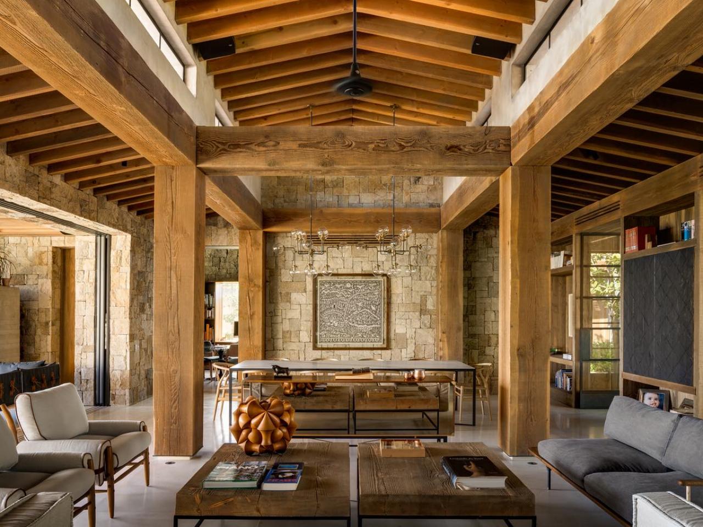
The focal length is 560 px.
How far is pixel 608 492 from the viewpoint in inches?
130

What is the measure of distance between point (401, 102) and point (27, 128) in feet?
14.0

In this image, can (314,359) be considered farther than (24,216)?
Yes

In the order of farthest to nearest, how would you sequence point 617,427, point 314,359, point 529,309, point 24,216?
1. point 314,359
2. point 24,216
3. point 529,309
4. point 617,427

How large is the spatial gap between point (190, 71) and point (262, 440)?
3.46 meters

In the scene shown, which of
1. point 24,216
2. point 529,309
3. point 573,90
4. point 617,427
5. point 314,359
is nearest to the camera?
point 573,90

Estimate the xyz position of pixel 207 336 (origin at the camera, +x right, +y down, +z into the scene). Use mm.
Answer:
(-3581, 1821, 13891)

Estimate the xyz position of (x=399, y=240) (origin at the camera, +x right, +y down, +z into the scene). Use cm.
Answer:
(69, -34, 806)

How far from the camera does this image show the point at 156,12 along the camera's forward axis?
4.32m

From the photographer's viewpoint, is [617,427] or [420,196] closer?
[617,427]

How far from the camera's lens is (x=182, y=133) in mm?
4828

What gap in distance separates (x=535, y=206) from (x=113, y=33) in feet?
12.4

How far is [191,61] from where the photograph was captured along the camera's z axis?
513 cm

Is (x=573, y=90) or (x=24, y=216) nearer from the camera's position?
(x=573, y=90)

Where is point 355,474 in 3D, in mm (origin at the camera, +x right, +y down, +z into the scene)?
(29, 1740, 4609)

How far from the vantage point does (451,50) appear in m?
5.41

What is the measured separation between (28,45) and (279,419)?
2.64 m

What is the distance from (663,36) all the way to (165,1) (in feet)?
11.2

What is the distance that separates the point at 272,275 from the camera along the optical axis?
1026 cm

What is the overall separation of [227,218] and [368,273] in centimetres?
287

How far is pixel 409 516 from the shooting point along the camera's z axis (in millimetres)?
2961

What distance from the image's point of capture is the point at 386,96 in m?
7.18

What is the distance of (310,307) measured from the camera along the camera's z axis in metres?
10.2
